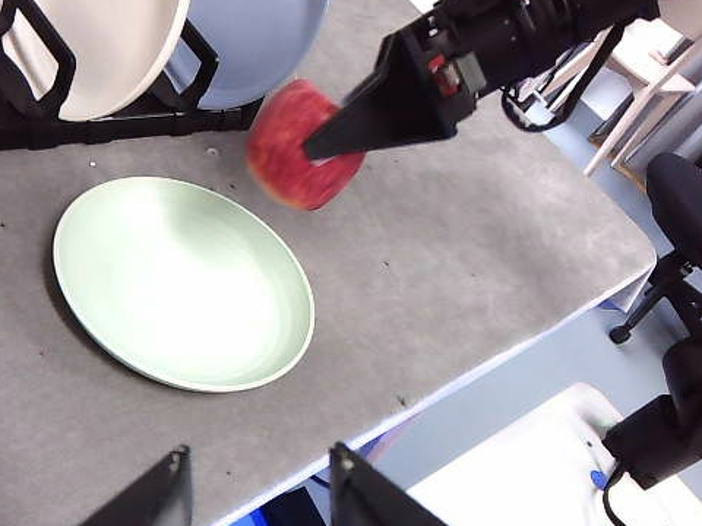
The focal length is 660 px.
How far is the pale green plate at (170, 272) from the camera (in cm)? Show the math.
Physical span ~ 19.5 cm
Edges: (60, 224), (306, 346)
Span in the image = sqrt((306 - 60)**2 + (346 - 224)**2) = 275 px
Depth = focal length * physical span / span in the image = 660 * 19.5 / 275 = 46.8 cm
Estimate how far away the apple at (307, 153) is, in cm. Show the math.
Physical span ~ 7.4 cm
Edges: (260, 111), (344, 186)
Span in the image = sqrt((344 - 260)**2 + (186 - 111)**2) = 113 px
Depth = focal length * physical span / span in the image = 660 * 7.4 / 113 = 43.2 cm
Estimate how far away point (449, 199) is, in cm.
75.8
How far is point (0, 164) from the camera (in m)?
0.50
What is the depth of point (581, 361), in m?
1.98
